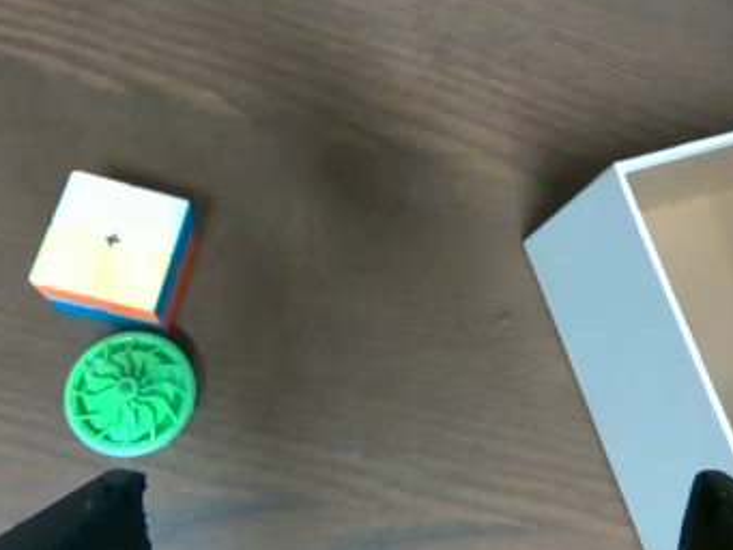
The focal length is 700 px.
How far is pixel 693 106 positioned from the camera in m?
0.423

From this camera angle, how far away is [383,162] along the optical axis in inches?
14.74

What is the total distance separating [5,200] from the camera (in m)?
0.335

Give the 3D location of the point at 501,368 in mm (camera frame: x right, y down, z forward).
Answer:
(69, 47, 353)

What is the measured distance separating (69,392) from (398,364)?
14.7 cm

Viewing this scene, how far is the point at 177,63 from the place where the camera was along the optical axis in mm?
370

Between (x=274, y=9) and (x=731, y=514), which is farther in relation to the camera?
(x=274, y=9)

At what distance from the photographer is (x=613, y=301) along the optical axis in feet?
0.999

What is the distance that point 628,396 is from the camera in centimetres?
31.3

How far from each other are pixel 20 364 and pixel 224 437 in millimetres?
95

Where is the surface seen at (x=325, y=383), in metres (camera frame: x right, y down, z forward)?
(-0.019, 0.052, 0.336)

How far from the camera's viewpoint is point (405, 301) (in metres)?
0.354

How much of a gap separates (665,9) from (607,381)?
26.4 cm

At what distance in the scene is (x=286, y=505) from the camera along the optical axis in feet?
1.043

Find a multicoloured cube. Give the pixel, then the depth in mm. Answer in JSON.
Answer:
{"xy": [110, 243], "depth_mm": 286}

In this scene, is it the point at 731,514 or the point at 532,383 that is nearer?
the point at 731,514

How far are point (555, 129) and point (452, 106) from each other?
6.3 cm

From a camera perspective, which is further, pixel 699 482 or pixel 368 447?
pixel 368 447
